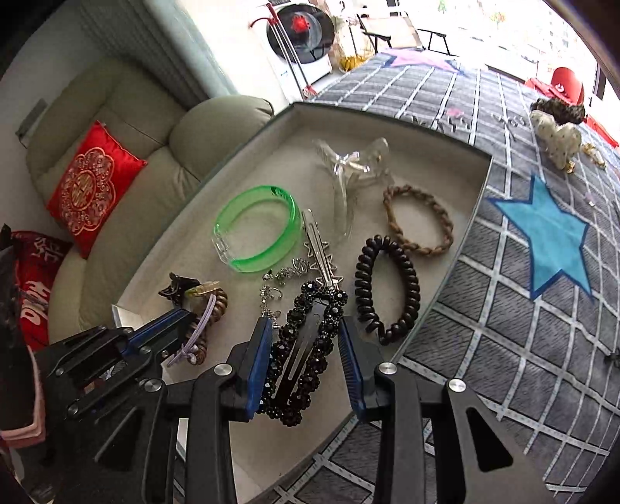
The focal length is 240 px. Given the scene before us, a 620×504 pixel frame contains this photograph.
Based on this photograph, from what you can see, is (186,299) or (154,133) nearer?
(186,299)

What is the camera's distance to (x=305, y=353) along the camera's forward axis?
11.7 centimetres

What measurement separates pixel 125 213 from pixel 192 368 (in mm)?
564

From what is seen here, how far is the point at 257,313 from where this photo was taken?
0.160 meters

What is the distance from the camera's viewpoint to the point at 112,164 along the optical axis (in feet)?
1.821

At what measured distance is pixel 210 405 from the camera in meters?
0.058

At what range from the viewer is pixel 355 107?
0.239 meters

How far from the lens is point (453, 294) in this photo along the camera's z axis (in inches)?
5.01

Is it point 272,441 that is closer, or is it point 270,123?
point 272,441

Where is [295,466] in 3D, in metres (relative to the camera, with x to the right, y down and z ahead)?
(-0.004, 0.100, 0.087)

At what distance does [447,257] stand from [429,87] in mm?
276

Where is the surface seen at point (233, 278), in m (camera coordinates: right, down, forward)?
(-0.054, 0.011, 0.178)

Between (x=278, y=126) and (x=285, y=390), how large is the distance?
0.790ft

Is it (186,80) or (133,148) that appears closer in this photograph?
(186,80)

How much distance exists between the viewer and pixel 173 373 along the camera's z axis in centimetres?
16.2

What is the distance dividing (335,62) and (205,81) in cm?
143.4

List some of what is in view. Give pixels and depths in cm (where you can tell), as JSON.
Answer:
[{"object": "black coil hair tie", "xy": [391, 287]}, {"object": "long snap clip", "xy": [305, 349], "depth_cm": 11.8}, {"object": "silver star clip", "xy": [319, 252], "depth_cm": 15.8}, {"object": "bench", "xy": [522, 330]}, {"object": "tray", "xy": [445, 271]}]

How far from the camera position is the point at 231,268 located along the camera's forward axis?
18.3cm
